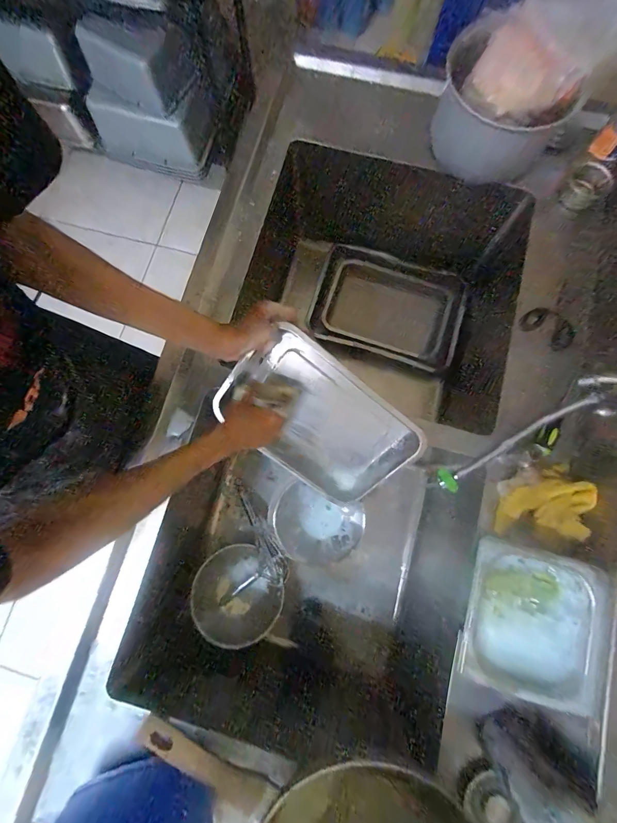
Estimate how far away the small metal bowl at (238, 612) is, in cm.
76.7
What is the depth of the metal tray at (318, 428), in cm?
56.4
